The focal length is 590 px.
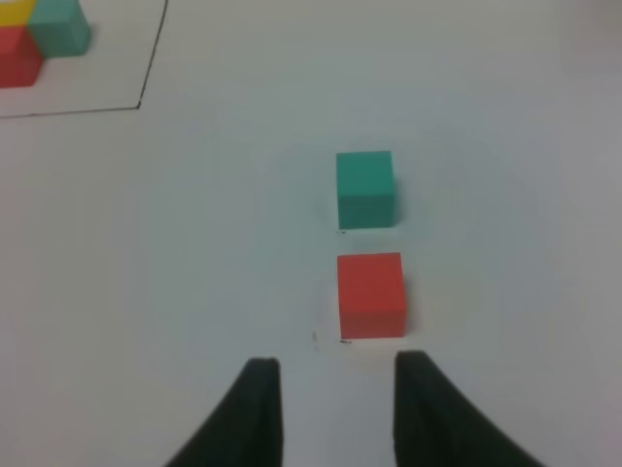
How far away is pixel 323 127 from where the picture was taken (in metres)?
0.492

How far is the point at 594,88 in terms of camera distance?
1.649ft

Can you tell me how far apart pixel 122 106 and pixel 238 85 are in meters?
0.102

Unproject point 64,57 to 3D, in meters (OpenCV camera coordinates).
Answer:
(-0.233, -0.165, 0.560)

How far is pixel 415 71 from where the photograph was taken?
527 millimetres

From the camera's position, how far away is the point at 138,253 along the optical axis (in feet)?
1.398

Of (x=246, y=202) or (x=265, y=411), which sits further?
(x=246, y=202)

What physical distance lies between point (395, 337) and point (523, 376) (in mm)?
79

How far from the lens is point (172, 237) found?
1.420 feet

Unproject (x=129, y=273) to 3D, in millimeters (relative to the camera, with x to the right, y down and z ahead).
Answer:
(-128, 28, 416)

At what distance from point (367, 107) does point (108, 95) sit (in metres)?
0.230

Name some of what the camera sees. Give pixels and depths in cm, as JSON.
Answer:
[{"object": "teal cube", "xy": [365, 190], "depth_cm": 39.9}, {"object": "red cube", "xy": [369, 295], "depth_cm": 35.2}]

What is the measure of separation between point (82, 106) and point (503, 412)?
41.8 cm

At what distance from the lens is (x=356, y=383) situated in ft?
1.182

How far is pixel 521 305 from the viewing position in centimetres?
38.5

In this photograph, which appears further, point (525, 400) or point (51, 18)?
point (51, 18)

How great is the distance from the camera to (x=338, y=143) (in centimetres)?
48.1

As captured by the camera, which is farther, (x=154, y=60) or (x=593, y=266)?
(x=154, y=60)
